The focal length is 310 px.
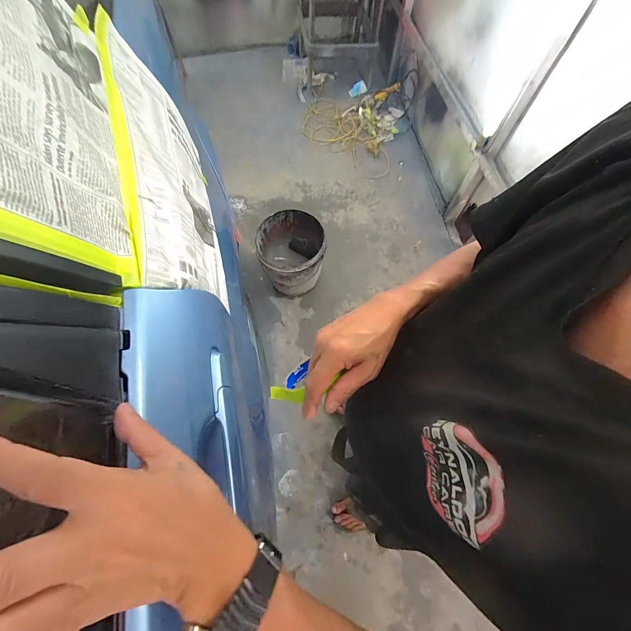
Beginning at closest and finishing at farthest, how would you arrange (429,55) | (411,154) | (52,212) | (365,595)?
1. (52,212)
2. (365,595)
3. (429,55)
4. (411,154)

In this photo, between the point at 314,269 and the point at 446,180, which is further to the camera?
the point at 446,180

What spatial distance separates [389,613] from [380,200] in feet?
6.108

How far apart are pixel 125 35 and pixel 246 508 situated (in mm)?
2372

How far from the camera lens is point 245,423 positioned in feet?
4.330

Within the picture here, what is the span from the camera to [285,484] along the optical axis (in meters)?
1.319

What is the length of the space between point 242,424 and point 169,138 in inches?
43.38

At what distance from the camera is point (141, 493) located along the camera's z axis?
19.1cm

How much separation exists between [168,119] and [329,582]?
4.985ft

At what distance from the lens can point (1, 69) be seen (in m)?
0.231

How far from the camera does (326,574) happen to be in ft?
4.049

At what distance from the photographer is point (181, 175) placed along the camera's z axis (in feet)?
1.579

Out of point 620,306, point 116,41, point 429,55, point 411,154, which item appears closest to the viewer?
point 620,306

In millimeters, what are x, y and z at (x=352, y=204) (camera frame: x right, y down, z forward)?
(217, -653, 1794)

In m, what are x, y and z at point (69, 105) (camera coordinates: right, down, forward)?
(-0.238, -0.203, 0.291)

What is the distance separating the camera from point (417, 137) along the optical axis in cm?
186.8

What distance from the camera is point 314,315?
5.149 ft

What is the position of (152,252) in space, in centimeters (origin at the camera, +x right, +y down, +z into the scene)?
(-18.4, -7.2, 35.2)

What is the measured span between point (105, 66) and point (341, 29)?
2.225 m

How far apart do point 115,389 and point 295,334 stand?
1263 millimetres

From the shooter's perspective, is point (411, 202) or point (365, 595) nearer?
point (365, 595)

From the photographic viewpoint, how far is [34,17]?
0.909ft

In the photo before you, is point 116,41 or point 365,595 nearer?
point 116,41
